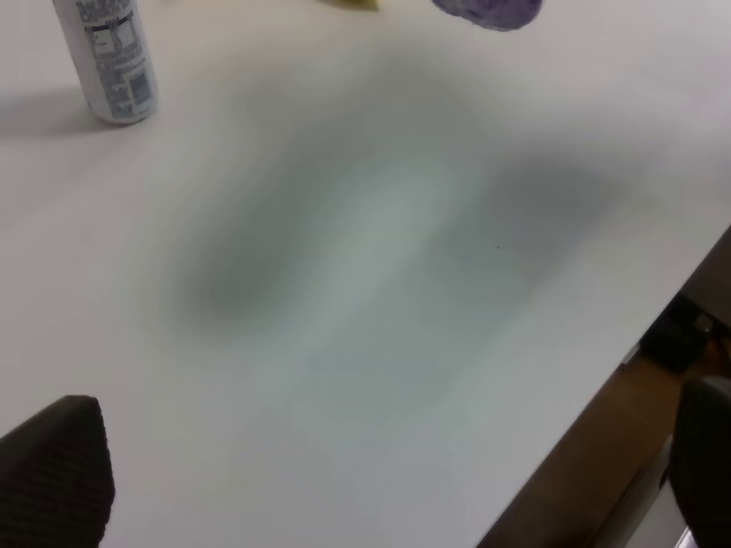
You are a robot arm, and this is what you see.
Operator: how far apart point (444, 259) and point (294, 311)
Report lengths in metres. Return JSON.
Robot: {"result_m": 0.100}
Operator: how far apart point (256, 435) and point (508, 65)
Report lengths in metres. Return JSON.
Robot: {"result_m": 0.355}
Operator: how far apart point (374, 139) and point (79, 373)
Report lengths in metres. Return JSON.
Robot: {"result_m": 0.247}
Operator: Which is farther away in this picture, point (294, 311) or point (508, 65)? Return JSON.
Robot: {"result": "point (508, 65)"}
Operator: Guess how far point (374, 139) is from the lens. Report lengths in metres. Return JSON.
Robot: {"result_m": 0.493}
